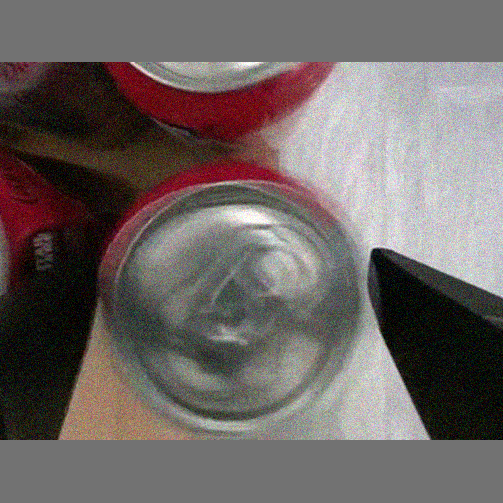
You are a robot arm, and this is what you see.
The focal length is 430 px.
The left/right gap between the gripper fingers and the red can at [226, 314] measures 0.3 cm to the left.
